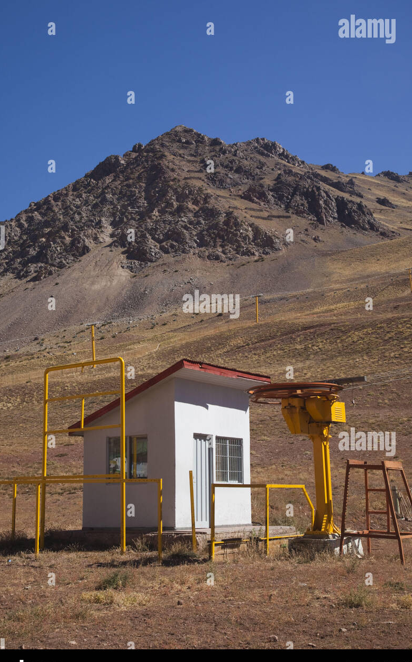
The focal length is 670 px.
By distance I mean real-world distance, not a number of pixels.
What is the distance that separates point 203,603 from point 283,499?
528 inches

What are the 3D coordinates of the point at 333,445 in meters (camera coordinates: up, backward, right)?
(-5.60, -32.94, 6.25)

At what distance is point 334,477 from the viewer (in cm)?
2532

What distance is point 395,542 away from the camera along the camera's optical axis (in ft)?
52.8

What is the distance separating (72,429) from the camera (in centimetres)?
1523

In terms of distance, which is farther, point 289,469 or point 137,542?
point 289,469

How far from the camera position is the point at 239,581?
10.1 meters

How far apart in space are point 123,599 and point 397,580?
13.3 ft

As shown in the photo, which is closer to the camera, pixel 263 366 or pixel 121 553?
pixel 121 553

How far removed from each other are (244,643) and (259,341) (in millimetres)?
57039

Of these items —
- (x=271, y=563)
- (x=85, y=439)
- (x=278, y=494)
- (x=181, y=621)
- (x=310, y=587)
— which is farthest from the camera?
(x=278, y=494)

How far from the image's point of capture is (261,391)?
13183 mm

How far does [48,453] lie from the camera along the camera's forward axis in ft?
116

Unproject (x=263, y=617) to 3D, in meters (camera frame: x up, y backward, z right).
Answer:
(-3.29, -7.73, 0.66)

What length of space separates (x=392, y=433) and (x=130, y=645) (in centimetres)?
2779

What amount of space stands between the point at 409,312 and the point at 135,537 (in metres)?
51.9

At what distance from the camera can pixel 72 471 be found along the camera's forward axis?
30783mm

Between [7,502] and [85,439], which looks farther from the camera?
[7,502]

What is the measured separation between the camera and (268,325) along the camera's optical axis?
231 ft

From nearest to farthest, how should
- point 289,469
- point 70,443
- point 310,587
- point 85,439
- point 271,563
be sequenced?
point 310,587, point 271,563, point 85,439, point 289,469, point 70,443

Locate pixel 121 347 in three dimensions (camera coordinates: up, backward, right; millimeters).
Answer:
(-1870, -74139, -9256)

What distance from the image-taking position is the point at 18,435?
136ft

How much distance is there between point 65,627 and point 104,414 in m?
8.90
